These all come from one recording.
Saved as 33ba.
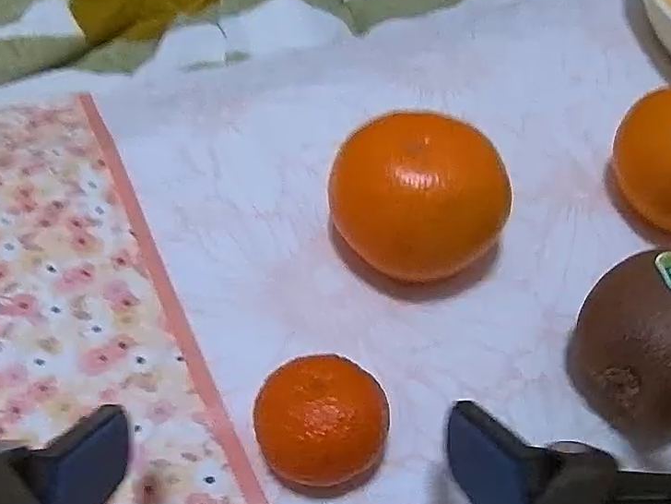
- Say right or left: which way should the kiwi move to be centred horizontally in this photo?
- left
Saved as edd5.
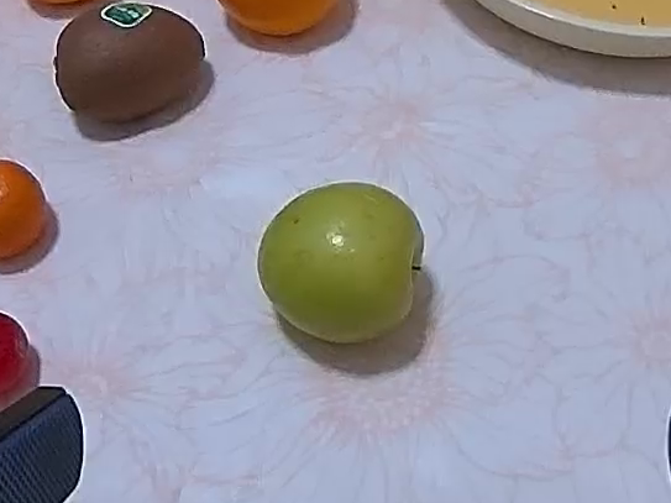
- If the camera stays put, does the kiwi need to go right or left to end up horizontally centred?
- right
